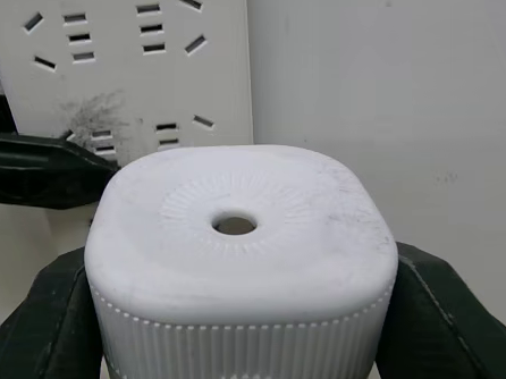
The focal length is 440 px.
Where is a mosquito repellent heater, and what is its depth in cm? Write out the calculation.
Position in the image: (239, 264)
Edges: (94, 305), (390, 297)
Apparent size = √((390 − 94)² + (305 − 297)²) = 296 px
Physical size ≈ 4.9 cm
Distance = focal length × physical size / apparent size = 440 × 4.9 / 296 = 7.3 cm
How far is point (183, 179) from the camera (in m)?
0.097
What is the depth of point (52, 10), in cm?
15.5
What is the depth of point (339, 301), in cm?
6.7
